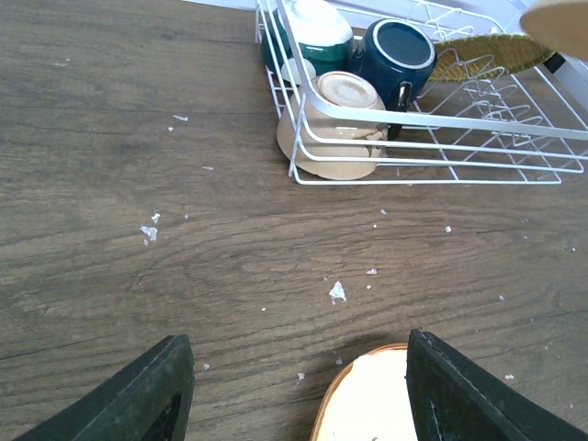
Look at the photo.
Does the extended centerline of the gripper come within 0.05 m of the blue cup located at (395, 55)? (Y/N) N
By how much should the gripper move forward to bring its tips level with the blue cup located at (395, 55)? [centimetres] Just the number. 33.0
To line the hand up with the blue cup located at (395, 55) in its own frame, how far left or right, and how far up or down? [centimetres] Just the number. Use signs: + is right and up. [9.8, 7.4]
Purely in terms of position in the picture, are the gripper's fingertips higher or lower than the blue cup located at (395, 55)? lower
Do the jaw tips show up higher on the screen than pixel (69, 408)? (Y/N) Y
